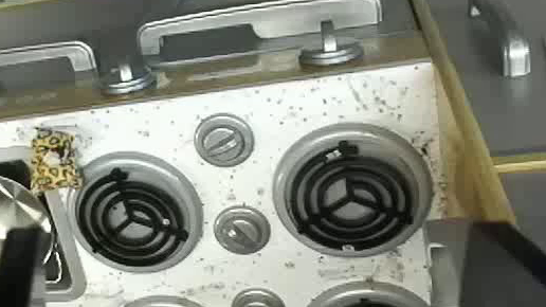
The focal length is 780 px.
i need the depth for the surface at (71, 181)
I'd estimate 0.729 m.
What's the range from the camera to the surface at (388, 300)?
Maybe 0.743 m.
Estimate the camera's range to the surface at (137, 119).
It's roughly 0.706 m from the lens.
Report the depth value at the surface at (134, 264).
Around 0.770 m.
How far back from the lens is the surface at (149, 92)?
0.711 m or so.
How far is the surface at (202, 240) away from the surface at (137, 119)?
Roughly 0.138 m in a straight line.
